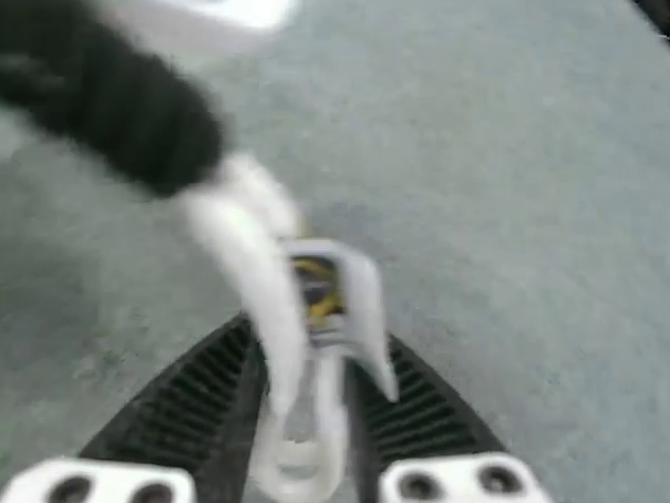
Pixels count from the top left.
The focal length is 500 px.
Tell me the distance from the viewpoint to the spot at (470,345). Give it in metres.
Roughly 0.315 m from the viewpoint.
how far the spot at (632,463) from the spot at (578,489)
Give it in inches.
I get 1.9 in.
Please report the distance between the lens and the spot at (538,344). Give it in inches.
Roughly 13.1 in from the viewpoint.
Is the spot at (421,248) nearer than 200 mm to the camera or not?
No.
